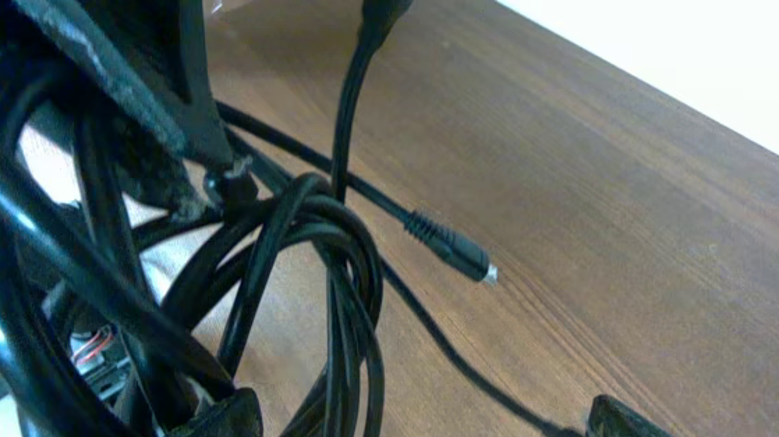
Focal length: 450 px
(1) What's the horizontal offset of the small connector at pixel (463, 255) from the tool tip in this view? Reply in plain English.
Solution: Roughly 1.5 centimetres right for the small connector at pixel (463, 255).
(2) How far forward must the end effector still travel before its fingertips draw level with the small connector at pixel (463, 255)? Reply in plain English.
Solution: Close to 10.1 centimetres.
